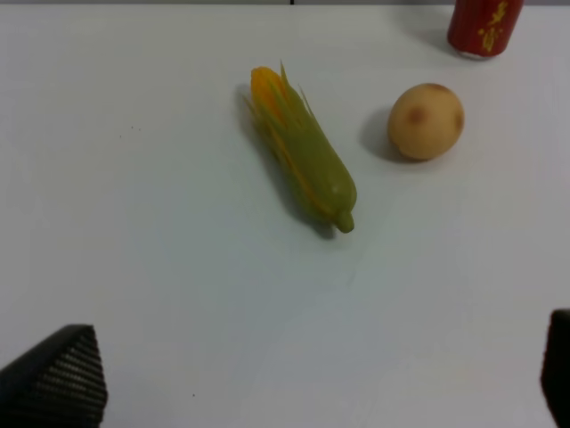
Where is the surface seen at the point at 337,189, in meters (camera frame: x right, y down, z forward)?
(0.041, -0.017, 0.417)

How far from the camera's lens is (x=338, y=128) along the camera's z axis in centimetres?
51.3

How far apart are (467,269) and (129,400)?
25.5cm

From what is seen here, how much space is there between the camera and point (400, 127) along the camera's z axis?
1.520 feet

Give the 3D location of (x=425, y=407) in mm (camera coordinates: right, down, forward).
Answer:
(88, 123, 342)

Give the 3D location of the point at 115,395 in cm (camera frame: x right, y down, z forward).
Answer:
(-10.8, 11.8, 34.9)

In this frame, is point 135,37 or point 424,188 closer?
point 424,188

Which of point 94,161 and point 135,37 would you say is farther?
point 135,37

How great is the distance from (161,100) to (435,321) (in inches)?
13.20

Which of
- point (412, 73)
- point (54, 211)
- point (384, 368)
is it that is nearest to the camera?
point (384, 368)

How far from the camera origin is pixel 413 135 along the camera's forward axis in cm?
45.9

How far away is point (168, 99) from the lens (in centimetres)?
54.2

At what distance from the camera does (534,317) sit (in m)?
0.382

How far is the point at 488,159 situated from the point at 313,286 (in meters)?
0.207

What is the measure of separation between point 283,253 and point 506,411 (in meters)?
0.184

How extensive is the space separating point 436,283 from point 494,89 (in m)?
0.248

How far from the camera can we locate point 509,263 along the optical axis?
1.354 ft

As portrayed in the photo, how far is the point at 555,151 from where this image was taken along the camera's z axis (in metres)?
0.491

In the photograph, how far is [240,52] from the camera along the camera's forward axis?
1.938 feet

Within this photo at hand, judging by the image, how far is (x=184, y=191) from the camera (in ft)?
1.521

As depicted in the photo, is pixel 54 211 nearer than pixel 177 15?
Yes

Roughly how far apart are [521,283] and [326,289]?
0.143m

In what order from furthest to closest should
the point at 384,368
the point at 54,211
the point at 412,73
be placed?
1. the point at 412,73
2. the point at 54,211
3. the point at 384,368
